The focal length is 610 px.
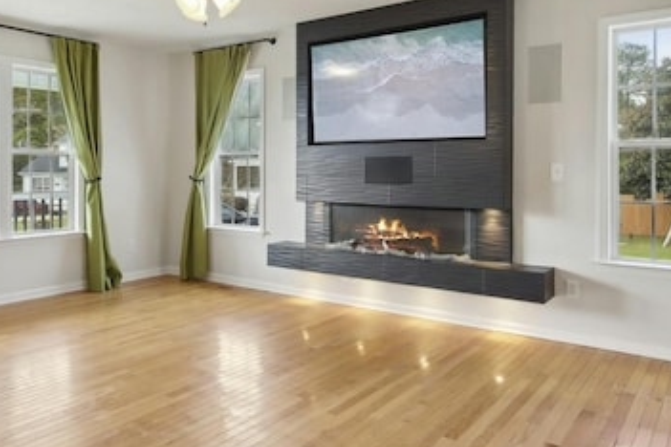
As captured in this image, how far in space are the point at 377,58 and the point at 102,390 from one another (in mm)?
3558

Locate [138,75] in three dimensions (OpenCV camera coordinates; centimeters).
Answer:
(-227, -171, 665)

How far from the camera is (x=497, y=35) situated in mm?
4818

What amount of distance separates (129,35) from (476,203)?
3827 mm

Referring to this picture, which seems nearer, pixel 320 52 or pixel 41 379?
pixel 41 379

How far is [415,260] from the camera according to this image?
521cm

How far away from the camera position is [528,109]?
495 cm

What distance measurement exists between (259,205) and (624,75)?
3.53 metres

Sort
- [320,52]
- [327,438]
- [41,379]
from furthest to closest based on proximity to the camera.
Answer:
[320,52]
[41,379]
[327,438]

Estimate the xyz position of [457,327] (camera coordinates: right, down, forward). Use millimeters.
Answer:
(963, 831, 5257)

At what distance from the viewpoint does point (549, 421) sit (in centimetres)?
344

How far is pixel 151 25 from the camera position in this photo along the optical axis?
5.60 meters

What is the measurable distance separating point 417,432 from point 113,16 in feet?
14.0

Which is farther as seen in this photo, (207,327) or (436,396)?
(207,327)

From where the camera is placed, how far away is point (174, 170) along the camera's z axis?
7.12 m

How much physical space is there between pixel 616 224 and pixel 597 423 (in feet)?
5.90

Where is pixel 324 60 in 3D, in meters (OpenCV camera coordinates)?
(-0.12, -1.56, 5.71)

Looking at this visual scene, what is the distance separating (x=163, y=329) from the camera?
4840 mm

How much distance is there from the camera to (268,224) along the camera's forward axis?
6.43 meters

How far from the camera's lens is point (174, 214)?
717 centimetres

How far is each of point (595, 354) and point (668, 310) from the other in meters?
0.55

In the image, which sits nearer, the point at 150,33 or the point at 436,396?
the point at 436,396

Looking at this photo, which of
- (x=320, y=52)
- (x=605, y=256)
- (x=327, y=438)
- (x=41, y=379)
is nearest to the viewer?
(x=327, y=438)
